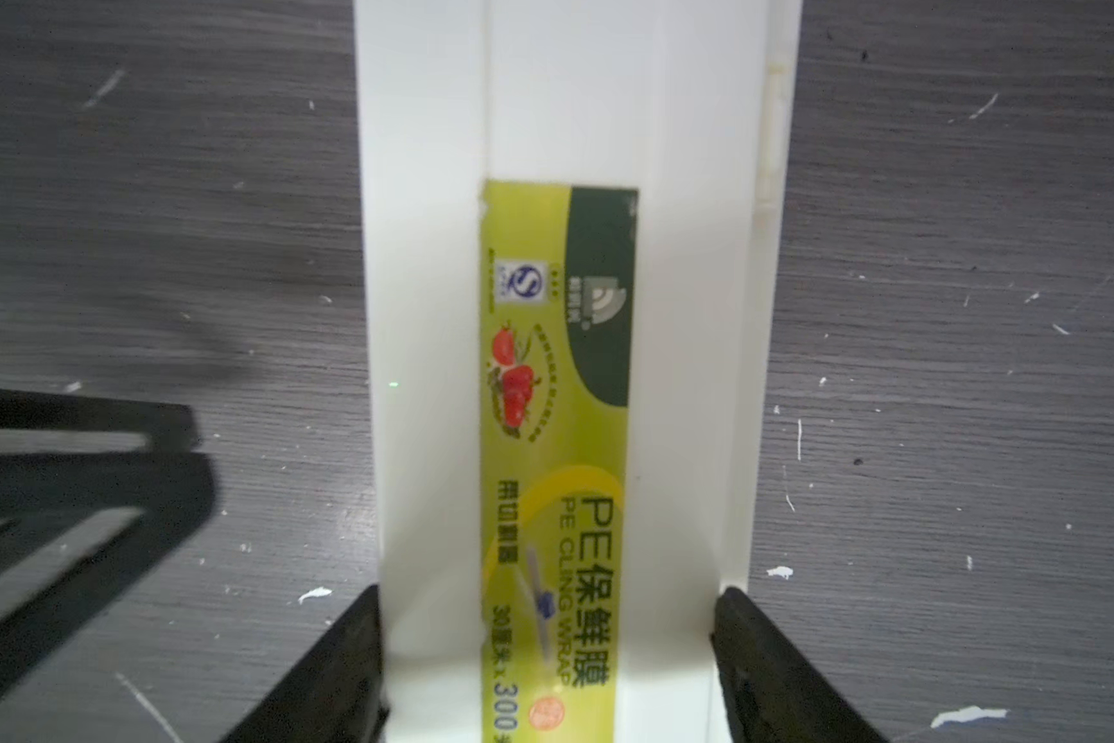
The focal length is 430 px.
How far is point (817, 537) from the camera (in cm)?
18.4
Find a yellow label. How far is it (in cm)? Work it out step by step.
Pixel: (555, 233)
Opposite edges: (481, 461), (624, 467)
Apparent size = √((624 - 481)² + (467 - 461)²) = 143 px
Actual size ≈ 2.7 cm
Distance = focal length × actual size / apparent size = 430 × 2.7 / 143 = 8.1 cm
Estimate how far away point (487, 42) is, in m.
0.07
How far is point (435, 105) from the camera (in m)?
0.07
